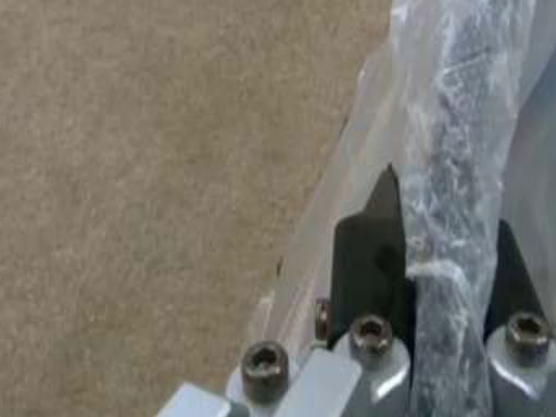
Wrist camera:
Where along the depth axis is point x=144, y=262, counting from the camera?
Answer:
38.4 centimeters
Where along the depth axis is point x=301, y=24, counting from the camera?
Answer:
45.1 centimeters
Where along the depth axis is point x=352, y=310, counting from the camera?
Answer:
10.3 centimeters
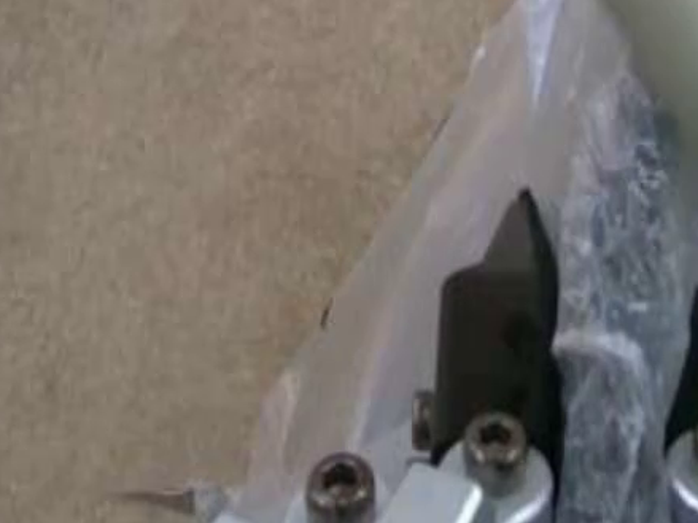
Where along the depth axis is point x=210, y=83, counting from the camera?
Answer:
52.4 centimeters
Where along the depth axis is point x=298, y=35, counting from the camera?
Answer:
54.8 centimeters
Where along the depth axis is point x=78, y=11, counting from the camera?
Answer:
53.3 centimeters
